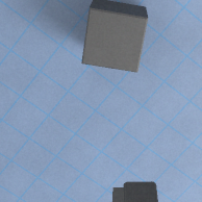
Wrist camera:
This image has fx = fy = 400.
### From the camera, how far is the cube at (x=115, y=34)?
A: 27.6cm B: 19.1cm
B

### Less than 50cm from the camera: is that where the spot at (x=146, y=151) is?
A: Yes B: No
A

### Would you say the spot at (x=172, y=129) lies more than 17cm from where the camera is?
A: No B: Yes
B

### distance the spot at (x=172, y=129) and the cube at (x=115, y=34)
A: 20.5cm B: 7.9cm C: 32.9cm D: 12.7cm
B

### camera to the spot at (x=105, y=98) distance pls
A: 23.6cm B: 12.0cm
A

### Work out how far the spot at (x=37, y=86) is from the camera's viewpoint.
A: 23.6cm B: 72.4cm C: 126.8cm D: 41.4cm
A

